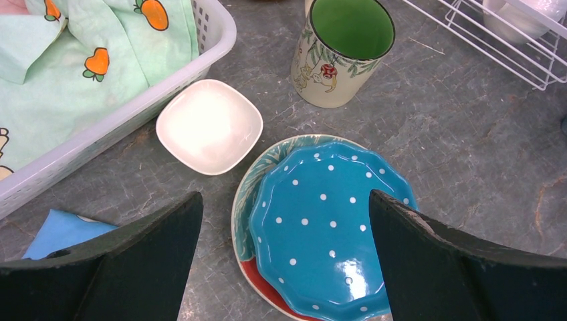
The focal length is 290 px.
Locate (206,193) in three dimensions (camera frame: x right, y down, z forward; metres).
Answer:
(-0.097, 0.038, 0.342)

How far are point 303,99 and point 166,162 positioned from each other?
0.199m

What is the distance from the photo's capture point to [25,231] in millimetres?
296

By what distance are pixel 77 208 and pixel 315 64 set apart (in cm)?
30.9

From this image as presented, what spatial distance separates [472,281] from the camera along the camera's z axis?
65mm

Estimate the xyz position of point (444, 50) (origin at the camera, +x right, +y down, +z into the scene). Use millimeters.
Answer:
(265, -188, 487)

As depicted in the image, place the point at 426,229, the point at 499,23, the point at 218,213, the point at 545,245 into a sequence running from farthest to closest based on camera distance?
the point at 499,23
the point at 545,245
the point at 218,213
the point at 426,229

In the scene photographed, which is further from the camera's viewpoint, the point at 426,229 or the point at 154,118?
the point at 154,118

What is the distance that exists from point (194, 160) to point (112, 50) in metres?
0.155

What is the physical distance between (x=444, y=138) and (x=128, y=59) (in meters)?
0.437

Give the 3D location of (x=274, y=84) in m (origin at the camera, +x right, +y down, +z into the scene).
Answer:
(-0.019, -0.107, 0.404)

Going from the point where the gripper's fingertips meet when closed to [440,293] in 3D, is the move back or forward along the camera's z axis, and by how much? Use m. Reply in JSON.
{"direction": "back", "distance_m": 0.070}

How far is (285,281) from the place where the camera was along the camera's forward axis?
0.981ft

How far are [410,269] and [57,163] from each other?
26.4 cm

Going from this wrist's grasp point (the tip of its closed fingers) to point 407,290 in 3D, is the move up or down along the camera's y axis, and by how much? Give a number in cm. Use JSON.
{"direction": "down", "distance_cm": 2.6}

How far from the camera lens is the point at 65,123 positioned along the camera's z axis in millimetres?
307

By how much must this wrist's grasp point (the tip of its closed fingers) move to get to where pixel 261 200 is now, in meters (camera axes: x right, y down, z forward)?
(-0.028, 0.025, 0.168)

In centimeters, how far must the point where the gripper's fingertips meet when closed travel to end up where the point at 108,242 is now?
8.3

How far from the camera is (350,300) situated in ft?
1.003

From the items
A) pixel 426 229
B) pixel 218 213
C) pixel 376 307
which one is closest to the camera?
pixel 426 229

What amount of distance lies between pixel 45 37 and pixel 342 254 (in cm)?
39.7

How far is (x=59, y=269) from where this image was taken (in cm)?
5.6

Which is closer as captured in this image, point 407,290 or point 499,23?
point 407,290

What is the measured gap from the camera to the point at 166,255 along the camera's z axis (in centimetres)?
10.3

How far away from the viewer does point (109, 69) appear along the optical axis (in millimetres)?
322

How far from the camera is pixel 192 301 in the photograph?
306 mm
